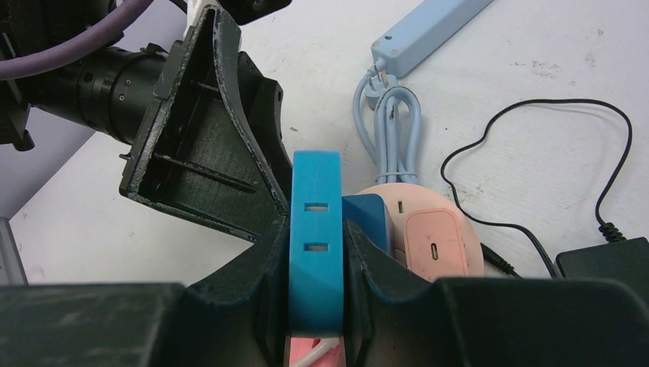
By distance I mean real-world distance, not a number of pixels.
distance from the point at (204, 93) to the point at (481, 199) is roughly 0.209 meters
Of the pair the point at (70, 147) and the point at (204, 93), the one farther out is the point at (70, 147).
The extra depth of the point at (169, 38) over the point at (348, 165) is 0.309 meters.
